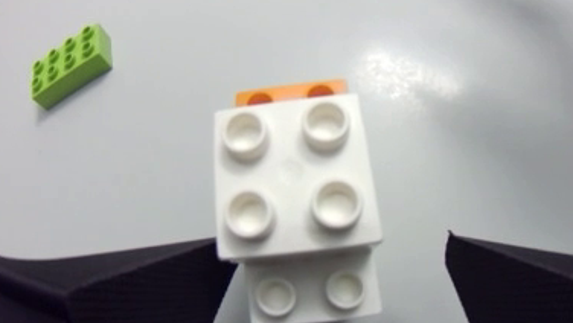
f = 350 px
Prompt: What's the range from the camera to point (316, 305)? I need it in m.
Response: 0.090 m, roughly.

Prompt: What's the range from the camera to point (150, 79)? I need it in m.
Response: 0.198 m, roughly.

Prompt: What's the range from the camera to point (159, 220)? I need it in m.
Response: 0.168 m, roughly.

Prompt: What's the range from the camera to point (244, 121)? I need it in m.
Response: 0.090 m, roughly.

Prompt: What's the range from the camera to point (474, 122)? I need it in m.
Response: 0.161 m, roughly.

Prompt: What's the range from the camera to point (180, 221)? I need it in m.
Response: 0.166 m, roughly.

